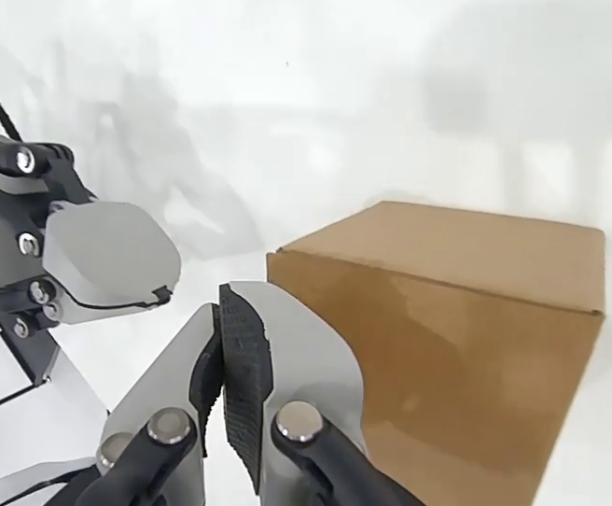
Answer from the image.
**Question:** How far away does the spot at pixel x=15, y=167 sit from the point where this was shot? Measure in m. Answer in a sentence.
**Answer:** The camera is separated from the spot at pixel x=15, y=167 by 0.168 m.

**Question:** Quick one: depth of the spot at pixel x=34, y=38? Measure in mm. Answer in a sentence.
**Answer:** The camera is separated from the spot at pixel x=34, y=38 by 293 mm.

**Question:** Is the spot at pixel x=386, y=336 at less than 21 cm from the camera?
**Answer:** Yes

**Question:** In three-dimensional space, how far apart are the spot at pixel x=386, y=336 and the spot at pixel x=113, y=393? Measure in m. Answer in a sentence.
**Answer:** Going straight from the spot at pixel x=386, y=336 to the spot at pixel x=113, y=393 covers 0.321 m.

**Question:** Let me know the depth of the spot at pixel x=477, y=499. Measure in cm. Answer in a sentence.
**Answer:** The camera is separated from the spot at pixel x=477, y=499 by 12.0 cm.

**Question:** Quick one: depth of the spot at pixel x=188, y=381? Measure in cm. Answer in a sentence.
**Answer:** The camera sees the spot at pixel x=188, y=381 at a depth of 9.7 cm.

